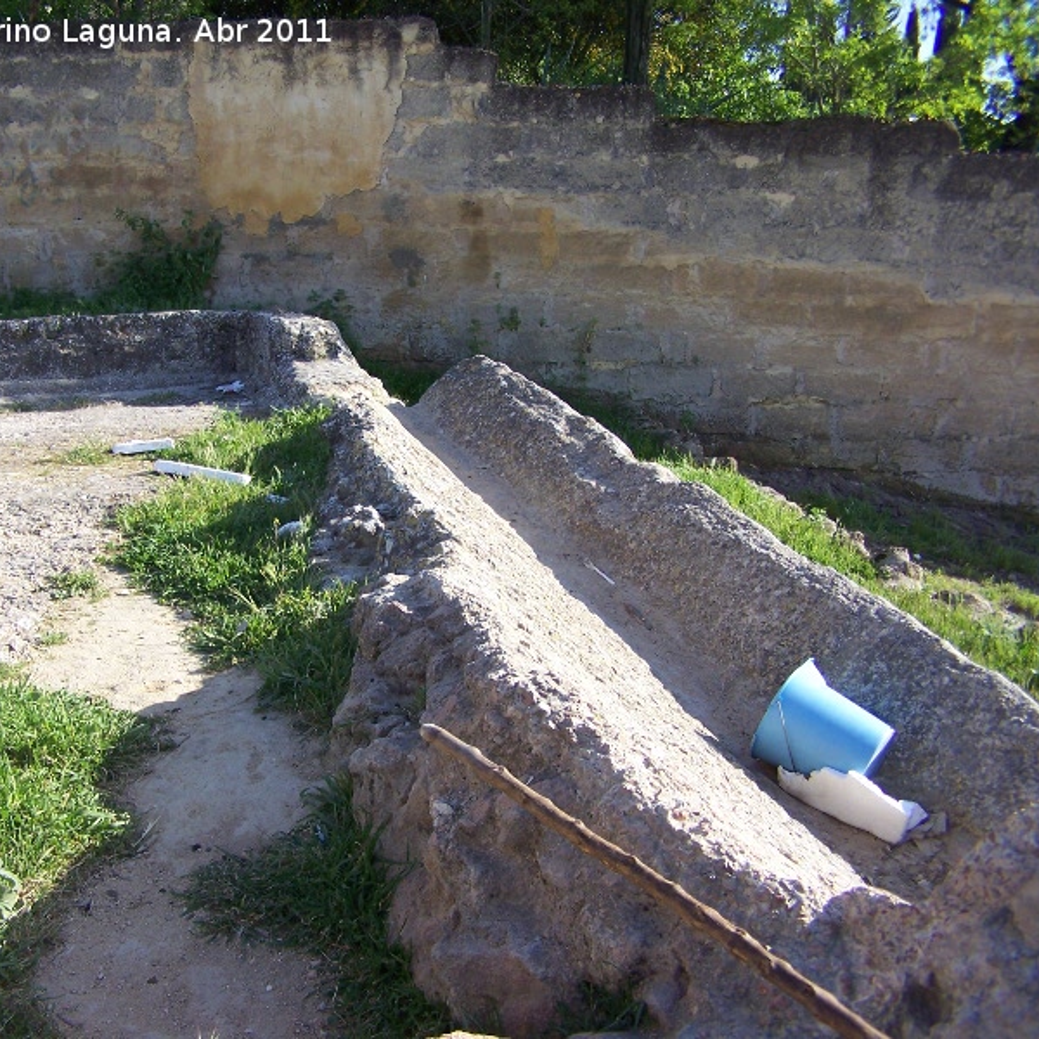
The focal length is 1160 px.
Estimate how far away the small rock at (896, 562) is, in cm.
547.3
